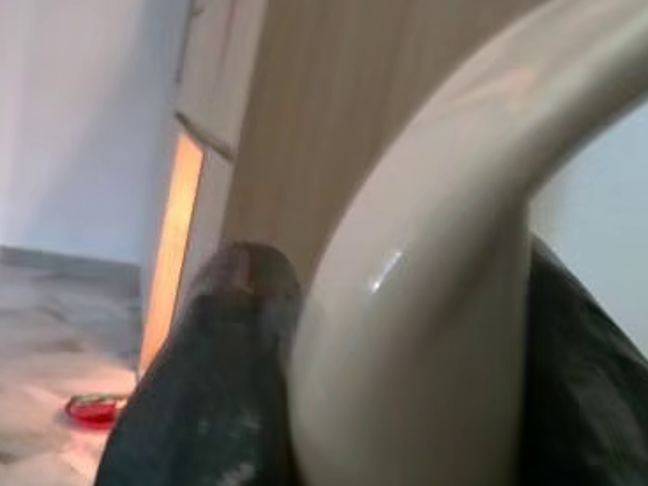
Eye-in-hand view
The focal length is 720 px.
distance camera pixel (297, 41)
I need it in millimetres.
917 mm

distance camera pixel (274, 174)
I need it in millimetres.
954 mm

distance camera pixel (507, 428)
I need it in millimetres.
66 mm

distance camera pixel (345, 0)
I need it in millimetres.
919 mm

